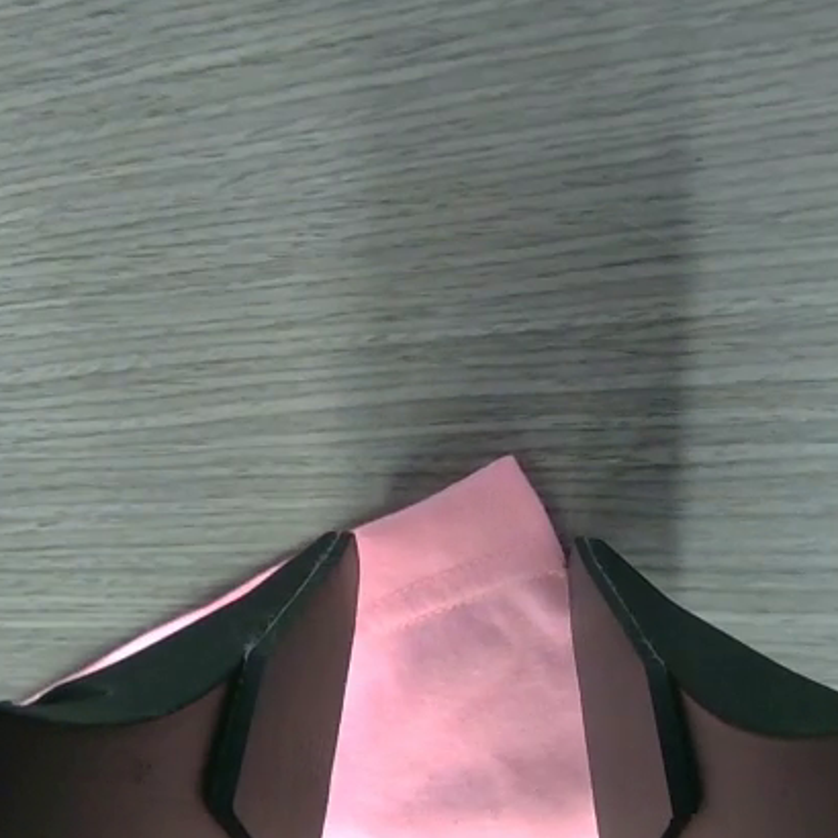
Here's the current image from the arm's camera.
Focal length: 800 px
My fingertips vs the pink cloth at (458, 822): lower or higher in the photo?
Higher.
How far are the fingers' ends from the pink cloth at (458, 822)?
About 0.074 meters.
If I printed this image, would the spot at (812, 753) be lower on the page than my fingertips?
Yes.
